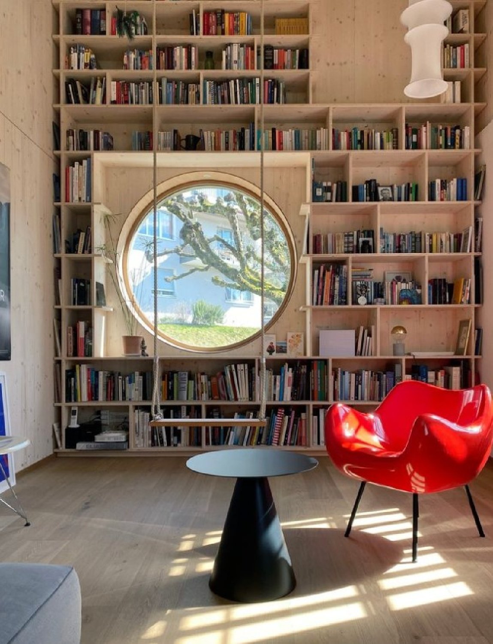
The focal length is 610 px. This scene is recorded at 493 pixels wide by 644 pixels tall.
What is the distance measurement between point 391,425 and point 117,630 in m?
1.99

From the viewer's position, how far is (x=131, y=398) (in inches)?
206

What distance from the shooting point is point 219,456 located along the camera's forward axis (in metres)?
2.77

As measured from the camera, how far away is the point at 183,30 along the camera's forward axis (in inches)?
215

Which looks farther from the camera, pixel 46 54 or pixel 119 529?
pixel 46 54

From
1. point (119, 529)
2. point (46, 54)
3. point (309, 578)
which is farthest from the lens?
point (46, 54)

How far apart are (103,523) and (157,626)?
1.28 m

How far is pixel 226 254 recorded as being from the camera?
584 centimetres

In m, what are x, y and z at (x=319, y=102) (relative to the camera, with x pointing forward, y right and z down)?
(5.48, 0.66, -1.96)

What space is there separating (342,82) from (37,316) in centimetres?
334

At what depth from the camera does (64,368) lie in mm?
5125

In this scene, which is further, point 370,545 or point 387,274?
point 387,274

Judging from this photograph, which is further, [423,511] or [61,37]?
[61,37]

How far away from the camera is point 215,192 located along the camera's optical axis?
19.2 feet

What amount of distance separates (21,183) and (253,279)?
2259 mm

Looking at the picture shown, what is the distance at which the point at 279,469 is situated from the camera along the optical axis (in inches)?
98.7

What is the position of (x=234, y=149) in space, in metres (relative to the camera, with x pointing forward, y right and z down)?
(5.25, -0.10, -1.48)

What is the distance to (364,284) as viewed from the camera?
5270 millimetres

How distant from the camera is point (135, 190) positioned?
5652 millimetres

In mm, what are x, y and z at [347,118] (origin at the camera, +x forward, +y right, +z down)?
(5406, 894, -1798)

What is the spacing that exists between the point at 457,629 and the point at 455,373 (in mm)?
3319

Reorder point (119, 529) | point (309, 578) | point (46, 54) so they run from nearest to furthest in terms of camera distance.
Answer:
point (309, 578)
point (119, 529)
point (46, 54)

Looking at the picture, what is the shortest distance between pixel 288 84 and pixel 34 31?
2.14 metres
